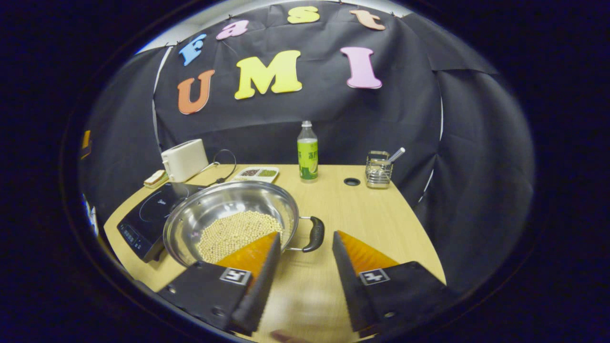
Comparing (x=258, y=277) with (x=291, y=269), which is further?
(x=291, y=269)

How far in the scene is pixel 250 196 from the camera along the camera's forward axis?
35.1 centimetres

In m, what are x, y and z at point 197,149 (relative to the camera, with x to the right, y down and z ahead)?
(-0.521, -0.141, 0.591)

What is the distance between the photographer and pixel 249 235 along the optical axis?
0.899ft

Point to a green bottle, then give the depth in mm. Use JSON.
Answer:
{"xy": [309, 152], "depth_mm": 459}

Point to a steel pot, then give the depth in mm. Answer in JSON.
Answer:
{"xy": [208, 204], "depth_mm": 318}

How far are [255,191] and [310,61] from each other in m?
0.729

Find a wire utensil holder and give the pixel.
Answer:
[379, 169]

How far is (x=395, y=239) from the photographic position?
0.811 ft

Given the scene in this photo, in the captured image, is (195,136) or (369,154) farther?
(195,136)

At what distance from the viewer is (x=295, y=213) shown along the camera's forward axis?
0.257m

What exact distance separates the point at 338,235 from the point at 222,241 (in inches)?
9.74

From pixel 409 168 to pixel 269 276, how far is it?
0.867 metres

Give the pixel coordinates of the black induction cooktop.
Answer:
(147, 215)

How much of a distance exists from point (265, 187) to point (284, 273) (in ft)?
0.715

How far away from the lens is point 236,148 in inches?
30.42

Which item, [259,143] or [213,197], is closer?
[213,197]

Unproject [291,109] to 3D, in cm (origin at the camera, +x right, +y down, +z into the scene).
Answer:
(-6.9, -35.8, 67.6)

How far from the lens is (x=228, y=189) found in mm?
344

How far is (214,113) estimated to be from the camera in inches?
26.87

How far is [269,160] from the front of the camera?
791mm
